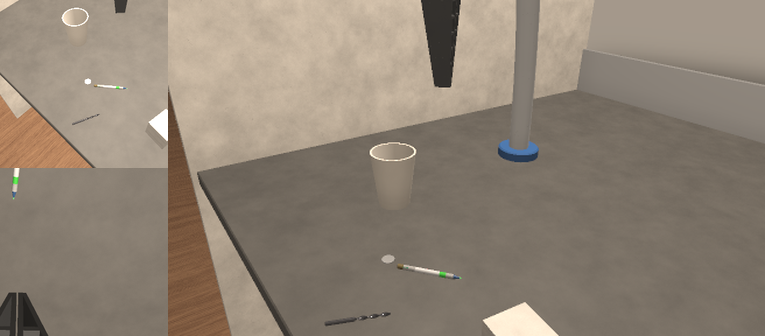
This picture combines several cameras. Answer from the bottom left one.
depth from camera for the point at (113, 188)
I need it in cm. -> about 39.3 cm
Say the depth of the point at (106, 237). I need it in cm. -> about 42.7 cm
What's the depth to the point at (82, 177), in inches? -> about 14.9 in
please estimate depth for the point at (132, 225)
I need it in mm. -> about 425 mm
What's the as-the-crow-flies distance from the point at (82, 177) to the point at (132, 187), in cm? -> about 6.7 cm
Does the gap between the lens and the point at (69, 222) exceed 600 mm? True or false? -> false
